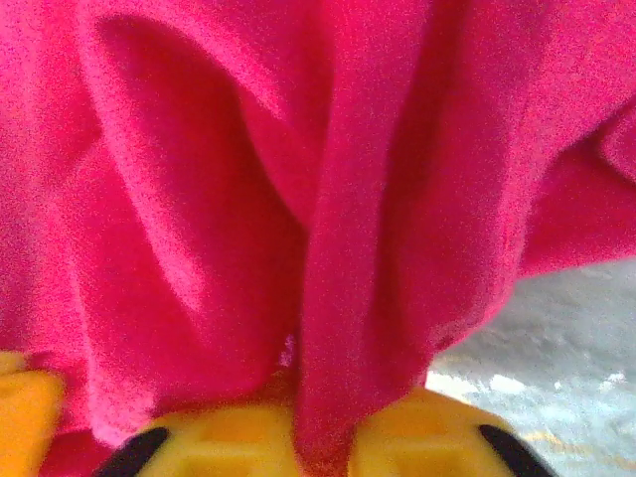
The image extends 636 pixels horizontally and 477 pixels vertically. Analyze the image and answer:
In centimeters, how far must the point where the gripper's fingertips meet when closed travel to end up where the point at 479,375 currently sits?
4.3

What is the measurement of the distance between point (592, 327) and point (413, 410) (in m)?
0.054

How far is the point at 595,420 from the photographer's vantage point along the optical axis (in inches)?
3.76

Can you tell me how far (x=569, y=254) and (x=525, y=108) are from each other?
1.34 inches

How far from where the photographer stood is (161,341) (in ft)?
0.242

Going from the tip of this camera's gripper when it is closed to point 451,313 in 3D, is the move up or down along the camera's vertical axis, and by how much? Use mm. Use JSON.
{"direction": "up", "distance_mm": 21}

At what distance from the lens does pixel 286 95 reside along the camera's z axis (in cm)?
7.1

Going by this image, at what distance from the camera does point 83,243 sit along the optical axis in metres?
0.080

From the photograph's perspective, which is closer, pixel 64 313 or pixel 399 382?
pixel 399 382

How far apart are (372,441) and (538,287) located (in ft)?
0.197

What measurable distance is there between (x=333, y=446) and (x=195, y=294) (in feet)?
0.119

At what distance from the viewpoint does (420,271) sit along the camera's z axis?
7.3 centimetres

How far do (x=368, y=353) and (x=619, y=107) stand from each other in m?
0.068

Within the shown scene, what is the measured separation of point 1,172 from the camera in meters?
0.116

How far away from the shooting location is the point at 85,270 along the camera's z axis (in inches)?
3.10

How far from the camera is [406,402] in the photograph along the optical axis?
0.237 ft

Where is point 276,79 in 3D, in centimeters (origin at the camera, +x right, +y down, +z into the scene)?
(-0.8, -2.9, 7.1)

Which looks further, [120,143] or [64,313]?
[64,313]

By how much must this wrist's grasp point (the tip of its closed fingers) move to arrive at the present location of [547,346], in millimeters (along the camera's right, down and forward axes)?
(56, -9, 3)

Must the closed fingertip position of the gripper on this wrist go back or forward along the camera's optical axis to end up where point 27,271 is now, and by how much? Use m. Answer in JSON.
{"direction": "forward", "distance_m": 0.026}

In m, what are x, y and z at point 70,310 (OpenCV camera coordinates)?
(-0.074, 0.021, 0.115)

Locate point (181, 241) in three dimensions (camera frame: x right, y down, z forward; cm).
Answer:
(-2.6, 0.1, 7.2)

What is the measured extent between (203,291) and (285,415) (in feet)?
0.088

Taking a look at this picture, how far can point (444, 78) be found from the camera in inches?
2.79
